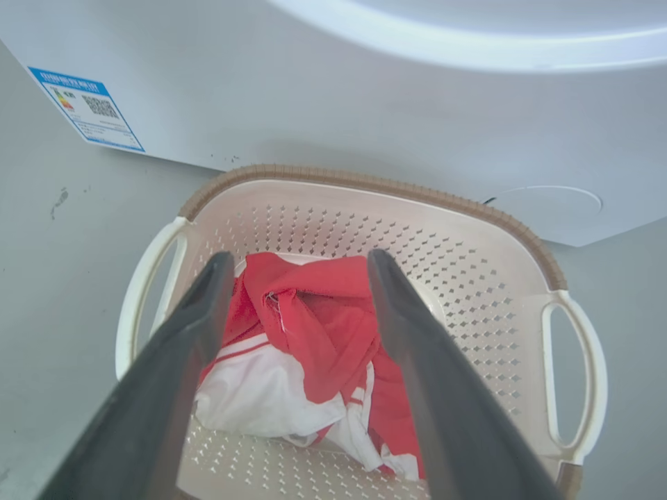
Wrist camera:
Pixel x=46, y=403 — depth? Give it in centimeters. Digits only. 32.6
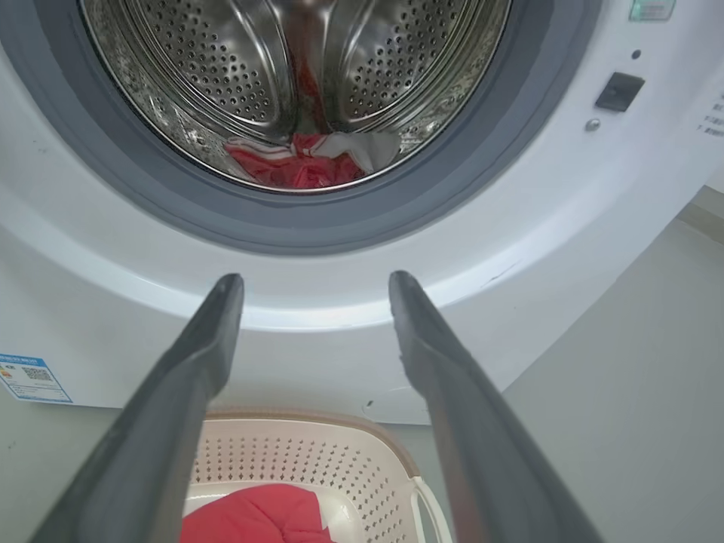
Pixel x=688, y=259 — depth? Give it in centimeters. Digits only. 110.1
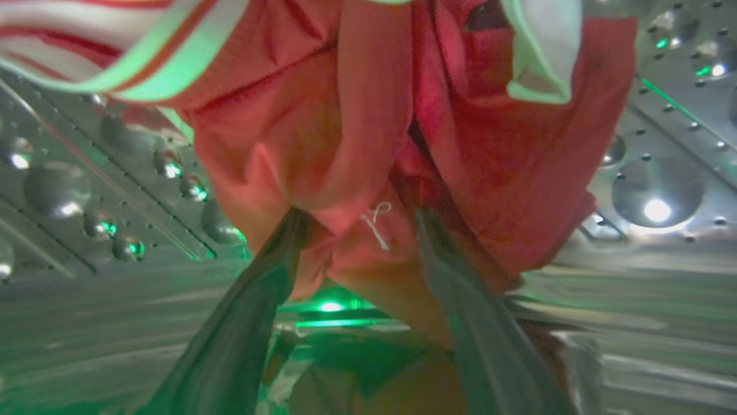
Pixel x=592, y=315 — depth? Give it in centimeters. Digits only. 19.5
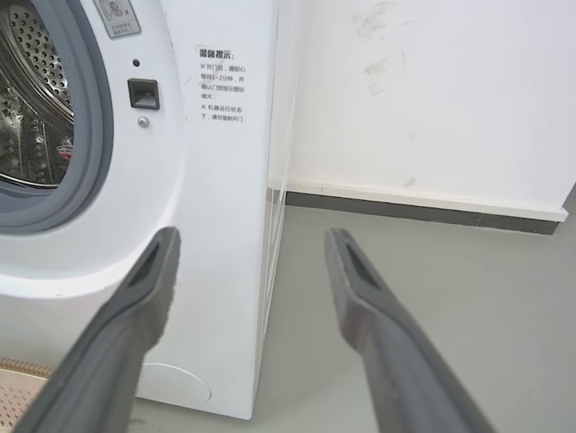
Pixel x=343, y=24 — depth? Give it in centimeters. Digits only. 74.9
